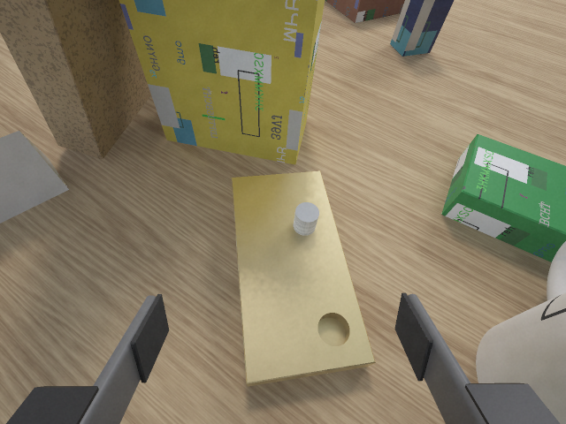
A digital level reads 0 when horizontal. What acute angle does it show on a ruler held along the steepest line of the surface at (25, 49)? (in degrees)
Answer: 90
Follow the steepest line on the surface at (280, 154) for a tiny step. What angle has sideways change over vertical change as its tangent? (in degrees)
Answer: 0
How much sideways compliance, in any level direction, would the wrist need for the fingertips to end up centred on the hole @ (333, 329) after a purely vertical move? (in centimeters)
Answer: 3.1
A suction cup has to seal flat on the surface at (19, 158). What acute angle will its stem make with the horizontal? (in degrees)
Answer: 0
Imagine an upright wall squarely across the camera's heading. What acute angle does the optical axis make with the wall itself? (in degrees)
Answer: 34
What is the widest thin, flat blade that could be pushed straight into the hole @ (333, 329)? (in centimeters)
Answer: 1.6
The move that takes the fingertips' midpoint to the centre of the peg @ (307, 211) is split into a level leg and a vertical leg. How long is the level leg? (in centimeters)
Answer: 7.1
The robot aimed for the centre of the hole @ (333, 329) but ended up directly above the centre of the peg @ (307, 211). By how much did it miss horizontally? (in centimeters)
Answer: 6.2
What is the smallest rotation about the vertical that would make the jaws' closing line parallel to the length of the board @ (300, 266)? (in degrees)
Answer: 82
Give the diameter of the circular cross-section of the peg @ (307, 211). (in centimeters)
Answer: 1.4
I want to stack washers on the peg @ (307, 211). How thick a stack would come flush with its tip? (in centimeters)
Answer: 1.5
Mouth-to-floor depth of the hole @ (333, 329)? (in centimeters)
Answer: 0.9
